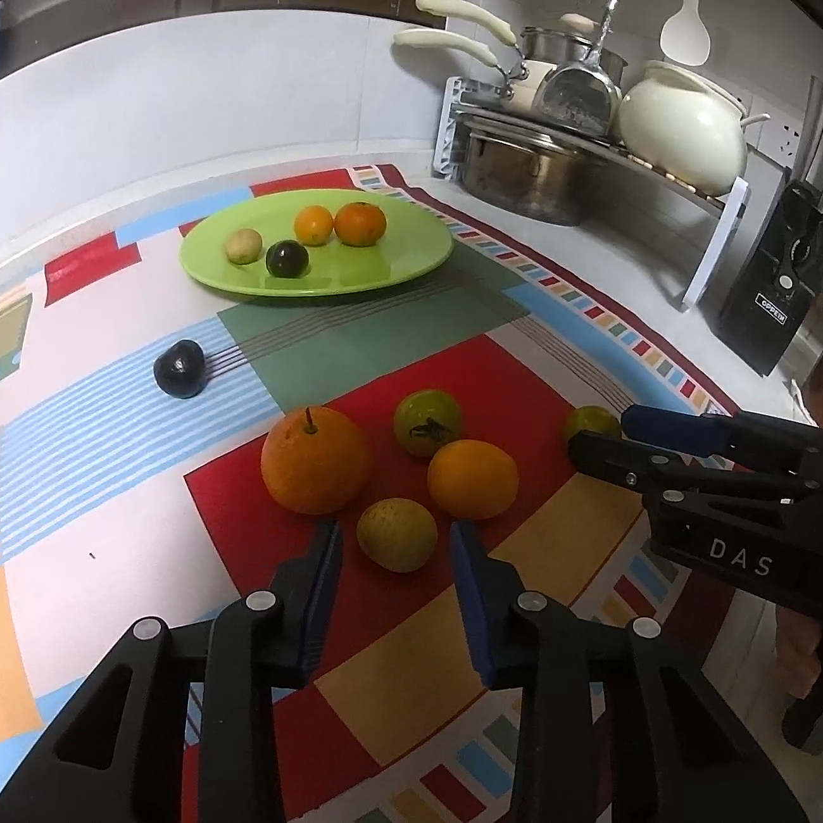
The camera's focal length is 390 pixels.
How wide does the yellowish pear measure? 2.7 centimeters.
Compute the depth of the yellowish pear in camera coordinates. 12.4 centimeters.
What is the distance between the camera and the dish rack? 26.4 centimeters.
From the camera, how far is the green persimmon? 15.4 centimeters.
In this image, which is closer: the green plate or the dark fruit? The dark fruit.
